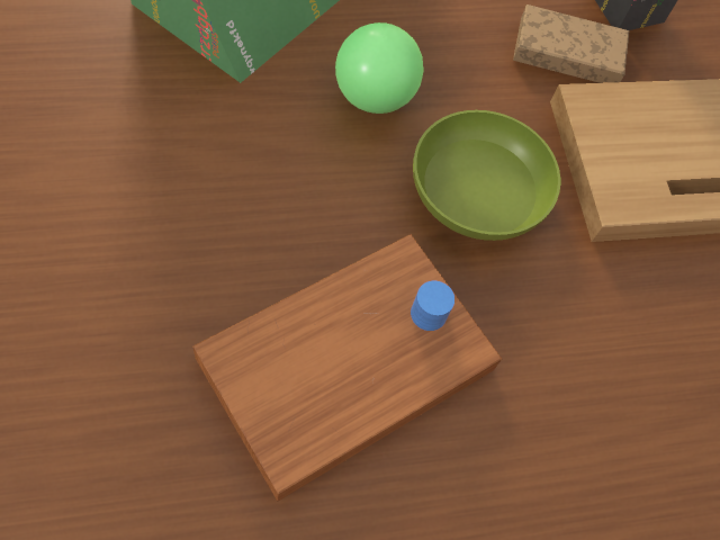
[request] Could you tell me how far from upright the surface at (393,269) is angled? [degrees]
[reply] 90 deg
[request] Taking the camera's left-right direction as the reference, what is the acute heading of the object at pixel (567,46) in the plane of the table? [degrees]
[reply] 13 deg
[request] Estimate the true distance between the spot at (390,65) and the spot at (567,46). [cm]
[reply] 10 centimetres
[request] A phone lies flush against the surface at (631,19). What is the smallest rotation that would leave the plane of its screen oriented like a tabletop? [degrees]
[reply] 90 deg
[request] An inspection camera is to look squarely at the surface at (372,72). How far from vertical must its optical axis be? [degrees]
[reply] 49 deg
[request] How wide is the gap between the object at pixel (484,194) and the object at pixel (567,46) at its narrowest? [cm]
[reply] 5 centimetres
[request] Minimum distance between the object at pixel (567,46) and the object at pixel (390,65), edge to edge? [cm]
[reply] 5 centimetres
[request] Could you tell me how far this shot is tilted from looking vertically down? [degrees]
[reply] 28 deg
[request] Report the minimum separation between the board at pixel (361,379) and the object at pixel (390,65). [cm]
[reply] 6 centimetres
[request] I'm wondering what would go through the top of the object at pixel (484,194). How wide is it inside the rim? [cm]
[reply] 6 centimetres
